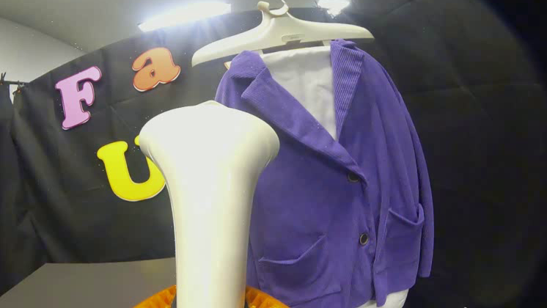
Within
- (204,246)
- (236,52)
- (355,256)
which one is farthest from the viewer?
(236,52)

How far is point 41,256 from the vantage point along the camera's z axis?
59.7cm

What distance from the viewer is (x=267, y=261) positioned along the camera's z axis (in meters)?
0.364

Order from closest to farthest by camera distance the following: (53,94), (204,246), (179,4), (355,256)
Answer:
(204,246) < (355,256) < (53,94) < (179,4)

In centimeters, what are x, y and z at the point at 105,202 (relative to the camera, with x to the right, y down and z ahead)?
(-69.5, 22.2, 81.0)

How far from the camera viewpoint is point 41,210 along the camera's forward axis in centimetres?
68.4

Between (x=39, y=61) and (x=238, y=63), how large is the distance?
2.096 meters

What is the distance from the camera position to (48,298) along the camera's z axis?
0.235 meters

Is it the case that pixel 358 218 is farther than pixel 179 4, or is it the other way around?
pixel 179 4

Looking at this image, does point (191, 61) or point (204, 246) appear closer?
point (204, 246)

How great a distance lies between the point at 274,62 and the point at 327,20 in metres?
1.109

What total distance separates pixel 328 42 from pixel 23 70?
1992mm

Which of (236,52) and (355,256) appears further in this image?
(236,52)

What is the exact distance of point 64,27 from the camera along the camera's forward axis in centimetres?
139.1

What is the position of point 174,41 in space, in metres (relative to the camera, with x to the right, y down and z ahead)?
(-0.411, -0.627, 0.950)

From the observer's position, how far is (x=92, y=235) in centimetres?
77.1

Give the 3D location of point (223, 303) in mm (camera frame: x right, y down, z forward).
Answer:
(-18, 78, 88)

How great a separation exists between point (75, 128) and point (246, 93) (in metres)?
0.911

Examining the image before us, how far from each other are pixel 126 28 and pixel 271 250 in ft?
10.377

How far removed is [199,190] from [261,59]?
1.129 feet

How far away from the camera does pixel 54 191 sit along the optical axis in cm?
72.2

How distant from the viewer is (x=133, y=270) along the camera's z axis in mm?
394

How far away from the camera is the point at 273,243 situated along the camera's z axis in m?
0.375
